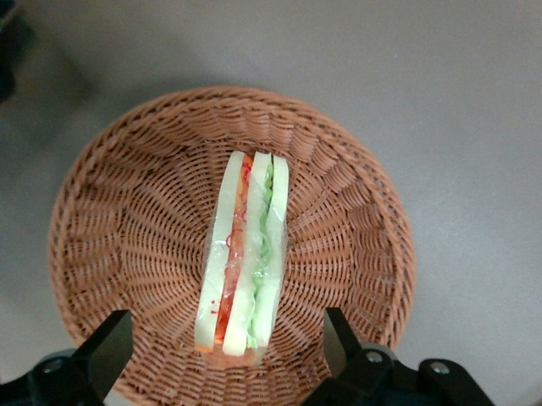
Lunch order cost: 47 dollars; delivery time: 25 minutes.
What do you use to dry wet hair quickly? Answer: A hair dryer
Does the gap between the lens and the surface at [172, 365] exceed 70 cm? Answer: no
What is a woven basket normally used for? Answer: Holding or carrying things
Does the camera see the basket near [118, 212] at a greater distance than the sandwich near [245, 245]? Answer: yes
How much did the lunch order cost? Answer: The lunch order cost 47 dollars.
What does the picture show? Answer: A wrapped sandwich lies in a round brown woven basket on a pale grey surface, with black gripper fingers at the bottom edge.
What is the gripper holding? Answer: Nothing
